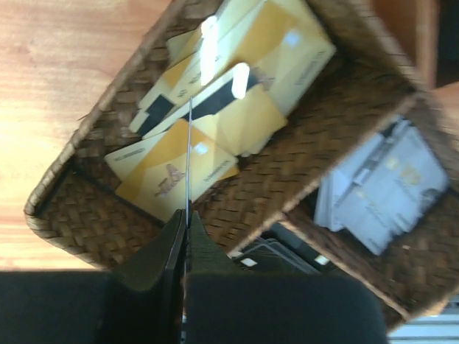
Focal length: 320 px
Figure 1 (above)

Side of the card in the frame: left.
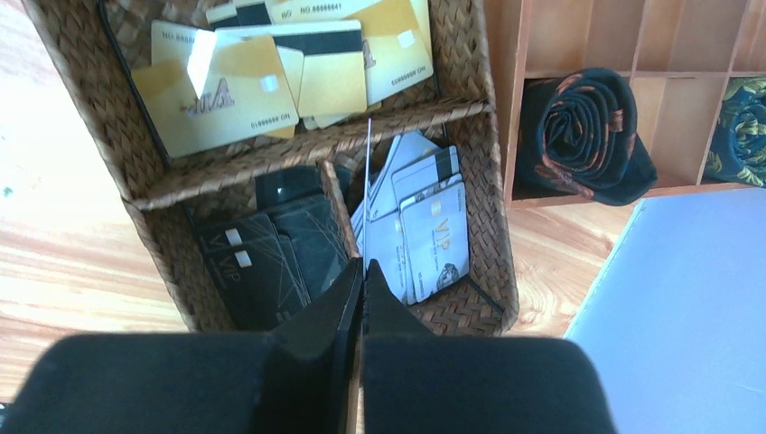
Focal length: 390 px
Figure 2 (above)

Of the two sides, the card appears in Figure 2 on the left.
